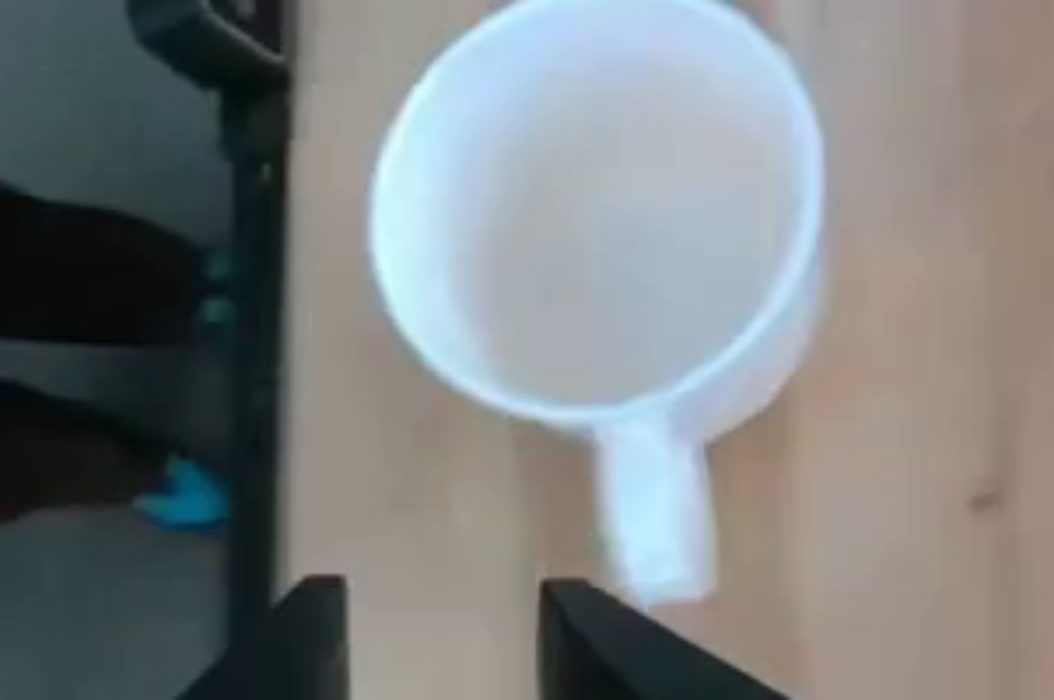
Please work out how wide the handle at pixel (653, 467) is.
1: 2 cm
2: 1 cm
1
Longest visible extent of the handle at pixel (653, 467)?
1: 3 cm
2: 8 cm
1
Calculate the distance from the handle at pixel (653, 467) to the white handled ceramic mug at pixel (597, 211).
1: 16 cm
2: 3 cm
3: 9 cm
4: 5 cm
3
